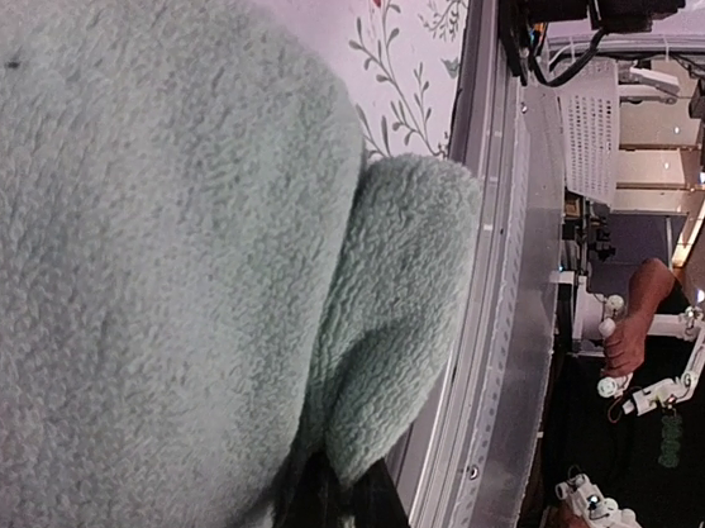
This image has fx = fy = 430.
Operator: In this image, which is closer: the surface at (x=523, y=231) or the surface at (x=180, y=462)?
Robot: The surface at (x=180, y=462)
Operator: In this image, which is closer: the surface at (x=658, y=212) or the surface at (x=289, y=22)?
Robot: The surface at (x=289, y=22)
Operator: In this image, which is closer: the surface at (x=513, y=474) or the surface at (x=101, y=77)?
Robot: The surface at (x=101, y=77)
Operator: If you measured straight from the surface at (x=513, y=474) to the surface at (x=101, y=77) with a ruler, what would you get in inches?
Robot: Roughly 20.3 inches
Operator: What's the distance from my viewpoint to the surface at (x=492, y=456) in inches?
Robot: Roughly 12.0 inches
